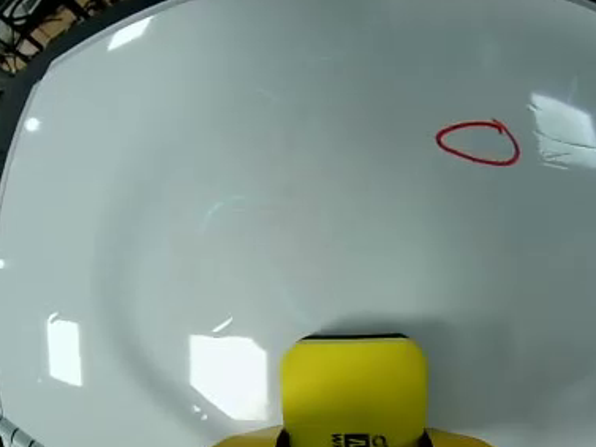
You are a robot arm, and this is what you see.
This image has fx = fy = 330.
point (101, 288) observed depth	16.1 centimetres
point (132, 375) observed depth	14.5 centimetres
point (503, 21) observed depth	14.8 centimetres
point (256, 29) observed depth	18.0 centimetres
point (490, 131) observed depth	13.3 centimetres
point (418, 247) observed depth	12.8 centimetres
